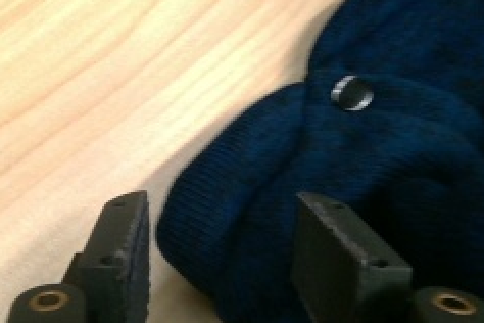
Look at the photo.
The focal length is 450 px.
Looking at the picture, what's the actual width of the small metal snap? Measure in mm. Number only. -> 13
